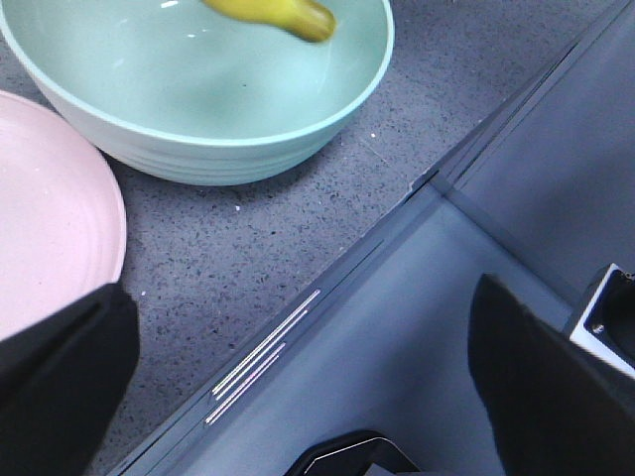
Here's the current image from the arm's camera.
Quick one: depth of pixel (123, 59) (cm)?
31.4 cm
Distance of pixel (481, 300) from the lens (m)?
0.102 m
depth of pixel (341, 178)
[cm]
32.8 cm
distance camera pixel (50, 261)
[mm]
256 mm
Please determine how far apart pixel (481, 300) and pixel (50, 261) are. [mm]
232 mm
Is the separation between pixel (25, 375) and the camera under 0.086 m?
yes
